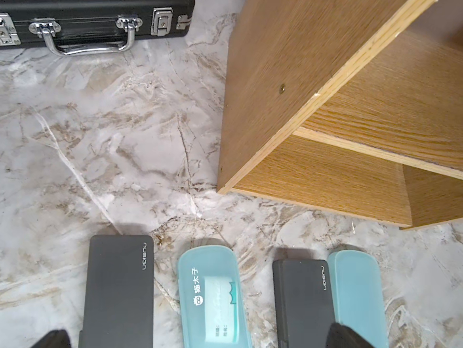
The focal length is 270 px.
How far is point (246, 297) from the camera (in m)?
0.33
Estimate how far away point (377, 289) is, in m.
0.36
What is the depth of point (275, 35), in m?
0.26
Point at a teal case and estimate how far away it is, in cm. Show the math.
Pixel: (216, 333)
Edges: (183, 336), (247, 330)
Span in the image = sqrt((247 - 183)^2 + (336 - 330)^2) = 64 px
Actual span ≈ 7.4 cm
Distance from the camera = focal length * actual span / span in the image = 270 * 7.4 / 64 = 31.2 cm
